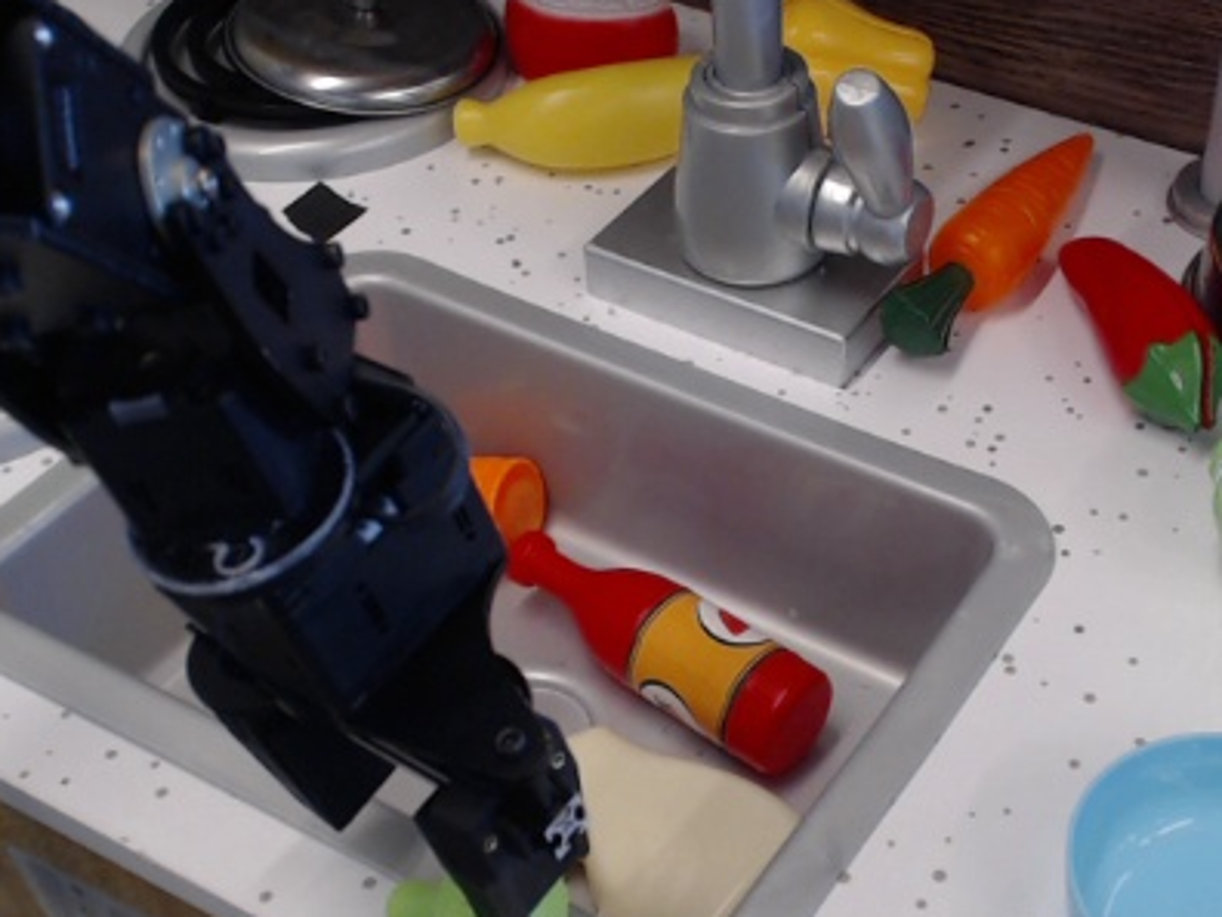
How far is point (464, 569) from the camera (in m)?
0.35
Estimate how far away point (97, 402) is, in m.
0.29
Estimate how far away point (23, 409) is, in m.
0.29
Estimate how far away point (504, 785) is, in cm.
34.3
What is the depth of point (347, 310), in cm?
32.0
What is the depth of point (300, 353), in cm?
29.4
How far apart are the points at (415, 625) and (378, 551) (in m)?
0.02
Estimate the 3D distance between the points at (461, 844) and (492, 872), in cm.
1.1
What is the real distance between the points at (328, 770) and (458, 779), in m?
0.07
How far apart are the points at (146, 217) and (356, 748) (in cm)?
17.6
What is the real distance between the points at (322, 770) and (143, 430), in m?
0.13
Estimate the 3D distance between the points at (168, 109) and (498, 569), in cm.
11.6
